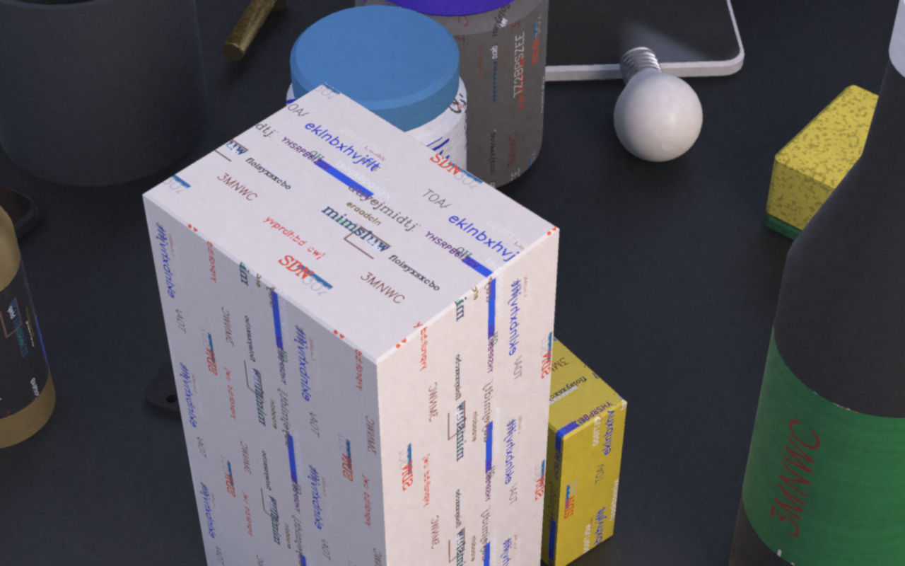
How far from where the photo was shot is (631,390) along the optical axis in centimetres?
62.0

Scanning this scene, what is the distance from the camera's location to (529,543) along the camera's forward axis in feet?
1.727

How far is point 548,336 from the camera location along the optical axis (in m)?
0.464

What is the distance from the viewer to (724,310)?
0.649 meters

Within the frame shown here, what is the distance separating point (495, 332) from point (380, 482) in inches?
1.93

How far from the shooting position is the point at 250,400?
468 millimetres

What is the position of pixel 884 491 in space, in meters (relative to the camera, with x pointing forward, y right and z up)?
(0.481, 0.123, -0.059)

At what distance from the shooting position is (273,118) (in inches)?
18.47

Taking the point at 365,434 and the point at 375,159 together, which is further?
the point at 375,159

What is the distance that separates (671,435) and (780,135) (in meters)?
0.178

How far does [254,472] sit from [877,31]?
0.417 m

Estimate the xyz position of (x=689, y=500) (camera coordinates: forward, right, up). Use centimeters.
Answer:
(58.4, 8.2, -7.5)

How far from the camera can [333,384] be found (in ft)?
1.398

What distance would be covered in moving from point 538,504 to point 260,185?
13.9 centimetres

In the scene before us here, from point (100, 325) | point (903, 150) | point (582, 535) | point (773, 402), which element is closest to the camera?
point (903, 150)

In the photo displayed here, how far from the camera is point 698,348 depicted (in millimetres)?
635

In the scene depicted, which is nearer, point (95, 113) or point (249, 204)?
point (249, 204)
